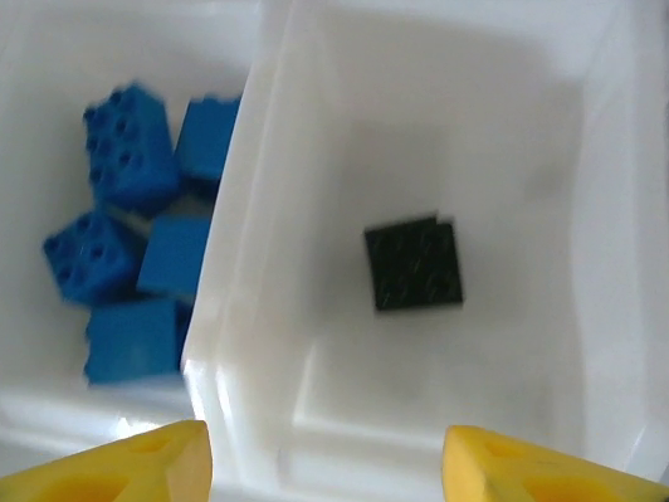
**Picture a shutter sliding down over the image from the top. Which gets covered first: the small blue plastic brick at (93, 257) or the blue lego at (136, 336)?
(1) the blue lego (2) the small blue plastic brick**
2

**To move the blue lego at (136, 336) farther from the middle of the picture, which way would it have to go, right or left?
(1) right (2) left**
2

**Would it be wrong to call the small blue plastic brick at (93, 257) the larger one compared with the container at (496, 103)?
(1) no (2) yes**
2

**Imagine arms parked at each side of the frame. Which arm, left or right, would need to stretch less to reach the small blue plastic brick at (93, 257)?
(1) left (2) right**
1

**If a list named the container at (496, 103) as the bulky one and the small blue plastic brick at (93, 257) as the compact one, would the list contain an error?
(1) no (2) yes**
1

